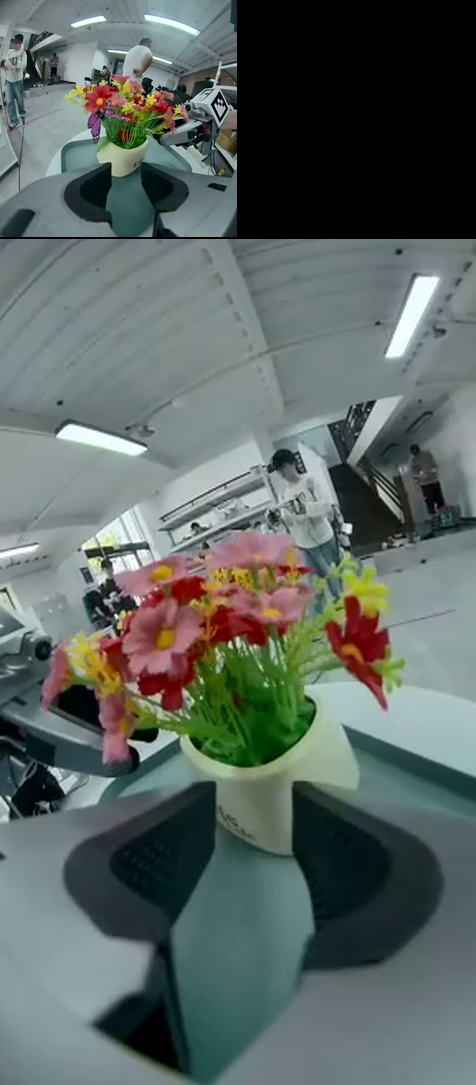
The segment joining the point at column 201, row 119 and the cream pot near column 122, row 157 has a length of 0.6 feet.
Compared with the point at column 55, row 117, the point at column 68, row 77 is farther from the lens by 8.7 feet.
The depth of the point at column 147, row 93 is 7.2 feet.
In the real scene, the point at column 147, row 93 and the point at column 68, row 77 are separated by 15.3 feet, point to point.
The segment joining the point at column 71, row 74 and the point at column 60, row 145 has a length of 15.4 feet.
